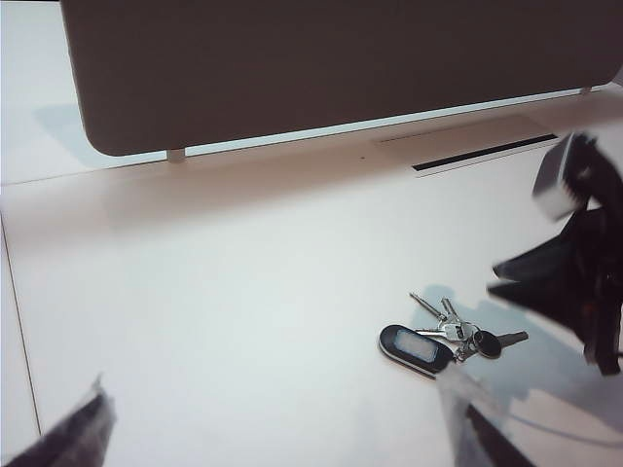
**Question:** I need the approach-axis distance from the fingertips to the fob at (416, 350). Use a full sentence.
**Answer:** Counting only the direction the gripper points, the fob at (416, 350) is ahead of the jaw tips by 23 cm.

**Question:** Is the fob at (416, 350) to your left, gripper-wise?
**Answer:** No

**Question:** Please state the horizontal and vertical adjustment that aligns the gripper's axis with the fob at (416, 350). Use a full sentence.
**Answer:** Aligning the claw with the fob at (416, 350) in gripper coordinates takes 9 cm to the right and 20 cm down.

